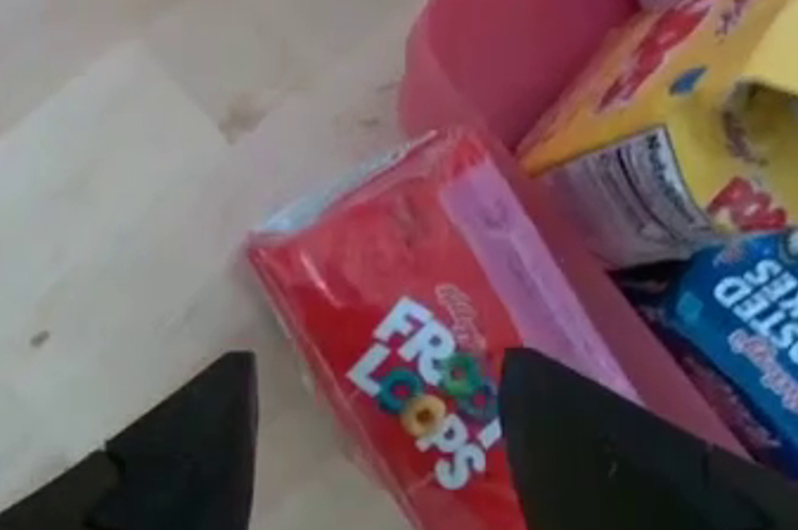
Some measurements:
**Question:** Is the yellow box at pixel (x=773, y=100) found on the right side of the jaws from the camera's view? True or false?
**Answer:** True.

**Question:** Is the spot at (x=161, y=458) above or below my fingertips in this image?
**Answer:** Below.

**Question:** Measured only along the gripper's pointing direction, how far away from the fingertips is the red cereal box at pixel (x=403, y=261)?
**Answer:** Roughly 3.1 centimetres.

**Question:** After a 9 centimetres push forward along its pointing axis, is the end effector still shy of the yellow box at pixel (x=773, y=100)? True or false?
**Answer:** False.

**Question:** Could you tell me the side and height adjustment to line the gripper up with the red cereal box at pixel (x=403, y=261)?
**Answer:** 0.8 centimetres to the right; 0.5 centimetres up.

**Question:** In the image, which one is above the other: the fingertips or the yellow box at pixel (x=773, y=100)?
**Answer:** The yellow box at pixel (x=773, y=100).

